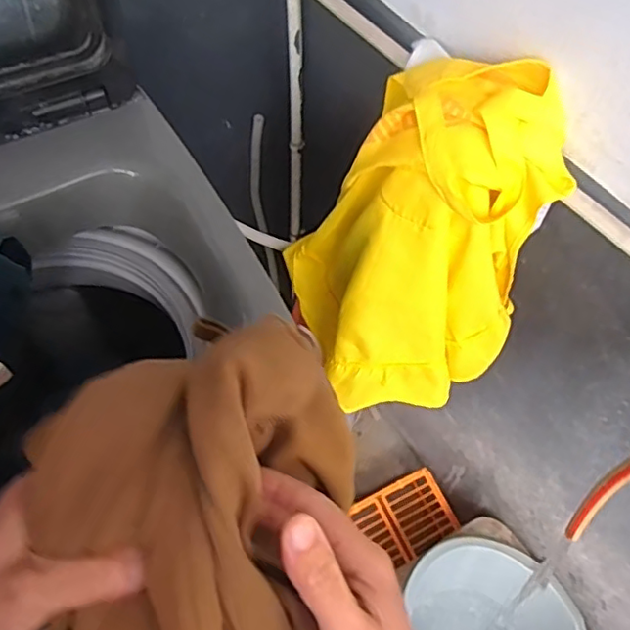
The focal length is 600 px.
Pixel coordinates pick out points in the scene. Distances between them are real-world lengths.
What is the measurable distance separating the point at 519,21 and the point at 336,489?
536 millimetres

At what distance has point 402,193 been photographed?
65.9cm

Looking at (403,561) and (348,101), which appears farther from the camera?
(403,561)

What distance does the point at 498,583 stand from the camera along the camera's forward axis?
1117 mm

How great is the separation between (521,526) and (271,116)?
934 millimetres

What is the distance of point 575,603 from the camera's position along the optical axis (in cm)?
106.7

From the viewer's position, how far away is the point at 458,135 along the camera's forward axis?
0.614m

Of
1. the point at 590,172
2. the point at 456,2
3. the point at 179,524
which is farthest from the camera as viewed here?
the point at 456,2

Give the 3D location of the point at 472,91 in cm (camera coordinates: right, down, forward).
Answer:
(16.4, -23.4, 62.9)

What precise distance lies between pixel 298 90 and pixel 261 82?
0.568ft

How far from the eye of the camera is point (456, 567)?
3.725ft

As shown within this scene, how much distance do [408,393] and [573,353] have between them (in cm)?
22.3

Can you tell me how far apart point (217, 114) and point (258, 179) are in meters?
0.179

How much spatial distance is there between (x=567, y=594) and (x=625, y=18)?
37.42 inches

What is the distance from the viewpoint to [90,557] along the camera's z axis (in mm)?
279

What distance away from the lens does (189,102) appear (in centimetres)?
114.1

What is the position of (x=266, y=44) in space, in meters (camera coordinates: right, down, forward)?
(-0.089, -0.497, 1.103)

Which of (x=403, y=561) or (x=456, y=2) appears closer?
(x=456, y=2)

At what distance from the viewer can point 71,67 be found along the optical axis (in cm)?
70.3

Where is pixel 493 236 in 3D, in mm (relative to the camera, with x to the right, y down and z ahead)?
(200, -88, 672)

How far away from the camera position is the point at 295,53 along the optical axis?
963mm

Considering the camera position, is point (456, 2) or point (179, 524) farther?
point (456, 2)

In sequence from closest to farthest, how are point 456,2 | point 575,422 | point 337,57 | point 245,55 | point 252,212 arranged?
point 456,2, point 575,422, point 337,57, point 245,55, point 252,212
